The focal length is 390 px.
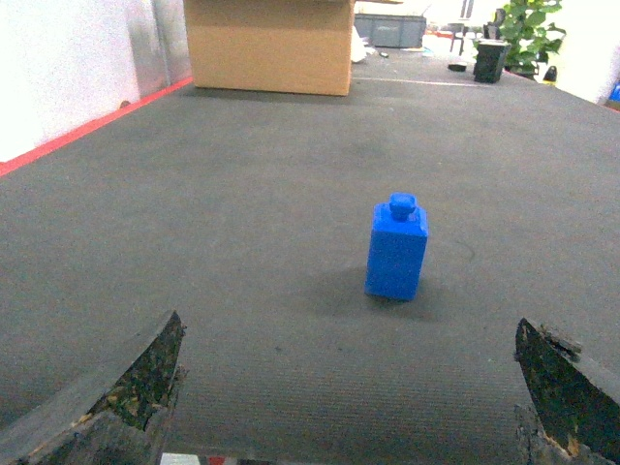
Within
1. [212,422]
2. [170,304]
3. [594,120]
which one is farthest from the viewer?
[594,120]

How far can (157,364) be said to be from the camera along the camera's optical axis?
0.085 meters

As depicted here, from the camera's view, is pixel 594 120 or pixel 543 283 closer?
pixel 543 283

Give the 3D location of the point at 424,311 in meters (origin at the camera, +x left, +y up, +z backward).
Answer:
(-0.091, -0.060, -0.336)

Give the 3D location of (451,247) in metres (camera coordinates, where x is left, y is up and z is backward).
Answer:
(-0.145, -0.006, -0.425)

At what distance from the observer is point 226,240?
1.394 ft

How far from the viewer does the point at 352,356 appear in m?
0.294

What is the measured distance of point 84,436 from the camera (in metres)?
0.061

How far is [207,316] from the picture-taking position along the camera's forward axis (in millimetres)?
324

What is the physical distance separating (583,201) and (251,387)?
1.729ft

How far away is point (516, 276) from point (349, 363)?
0.669 ft

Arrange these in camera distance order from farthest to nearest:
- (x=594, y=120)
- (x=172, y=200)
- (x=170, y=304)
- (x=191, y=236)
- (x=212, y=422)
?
(x=594, y=120), (x=172, y=200), (x=191, y=236), (x=170, y=304), (x=212, y=422)

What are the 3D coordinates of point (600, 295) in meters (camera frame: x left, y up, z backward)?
(-0.263, -0.050, -0.361)

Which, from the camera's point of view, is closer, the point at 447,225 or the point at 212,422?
the point at 212,422

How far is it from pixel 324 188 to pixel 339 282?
8.69 inches

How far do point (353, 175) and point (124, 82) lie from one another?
2.300ft

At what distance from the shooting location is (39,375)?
274 millimetres

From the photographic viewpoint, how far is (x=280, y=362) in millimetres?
288

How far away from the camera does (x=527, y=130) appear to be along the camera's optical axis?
35.18 inches

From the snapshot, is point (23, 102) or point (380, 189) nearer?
point (380, 189)

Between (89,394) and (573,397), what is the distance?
0.092 meters

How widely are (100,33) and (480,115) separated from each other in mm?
922

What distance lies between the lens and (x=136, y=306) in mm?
332
